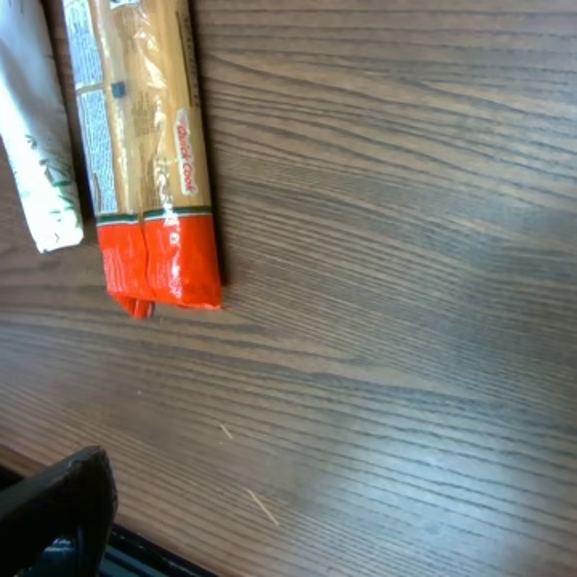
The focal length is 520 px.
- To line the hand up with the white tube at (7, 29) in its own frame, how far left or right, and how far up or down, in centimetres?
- 22.7 centimeters to the left, 8.4 centimeters up
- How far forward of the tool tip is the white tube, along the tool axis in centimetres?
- roughly 29.0 centimeters
